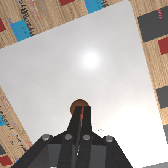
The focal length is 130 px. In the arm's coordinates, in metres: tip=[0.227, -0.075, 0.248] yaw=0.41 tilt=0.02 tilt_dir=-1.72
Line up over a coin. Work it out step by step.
Coin: at (100, 132)
Spot straight below the gripper: (91, 65)
Offset right in the picture ≈ 0.034 m
Offset up in the picture ≈ -0.224 m
Picture right, in the arm's axes = (cos(yaw), sin(yaw)) = (cos(0.41), sin(0.41)) = (0.917, 0.399)
Picture up, in the arm's axes = (-sin(yaw), cos(yaw)) = (-0.399, 0.917)
Move = offset right * picture right + offset up * picture up = 0.034 * (0.917, 0.399) + (-0.224) * (-0.399, 0.917) = (0.121, -0.192) m
New position = tip + move = (0.227, -0.075) + (0.121, -0.192) = (0.348, -0.267) m
Length of the move = sqrt(0.121^2 + (-0.192)^2) = 0.227 m
Already lined up (within 0.02 m)? 0.227 >= 0.02, so no
